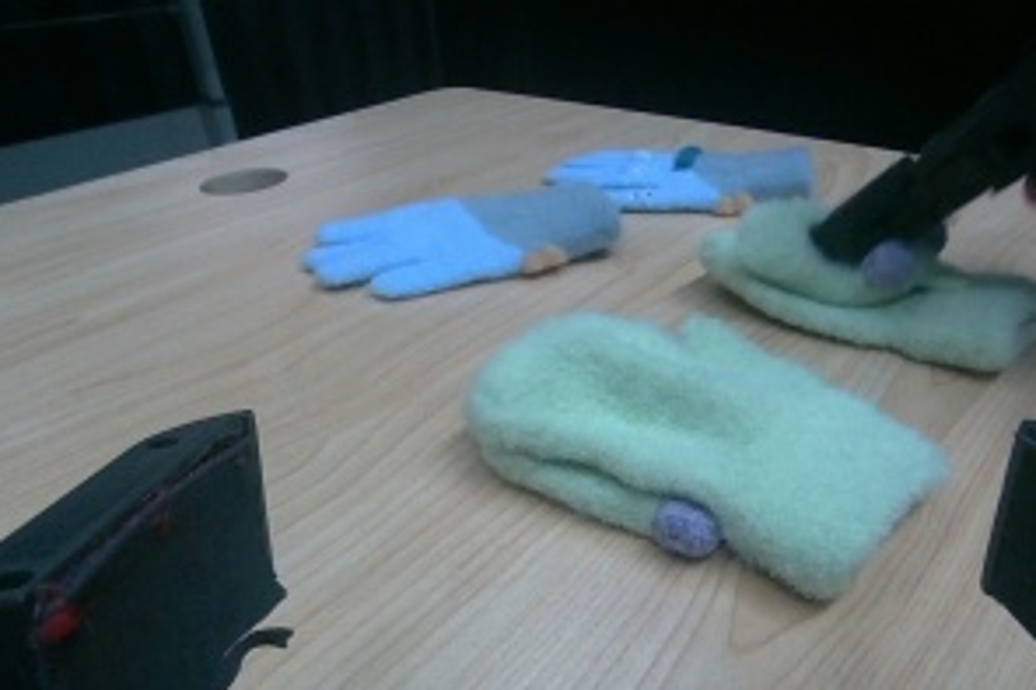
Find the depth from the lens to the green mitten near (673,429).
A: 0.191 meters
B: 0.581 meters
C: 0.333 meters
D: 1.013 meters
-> A
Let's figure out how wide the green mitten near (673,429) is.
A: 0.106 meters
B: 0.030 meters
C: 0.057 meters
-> A
